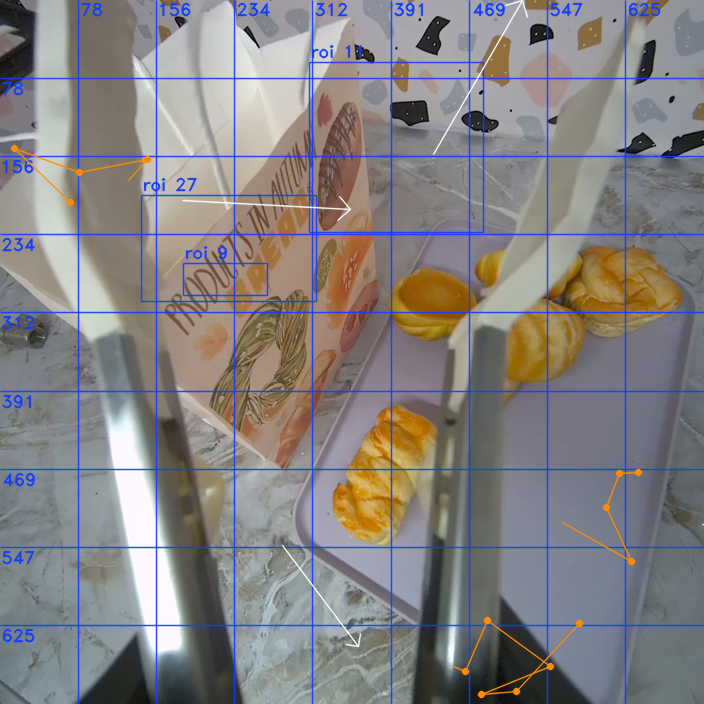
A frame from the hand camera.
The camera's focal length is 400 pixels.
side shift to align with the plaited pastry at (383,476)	5 cm right
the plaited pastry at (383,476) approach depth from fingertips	18 cm
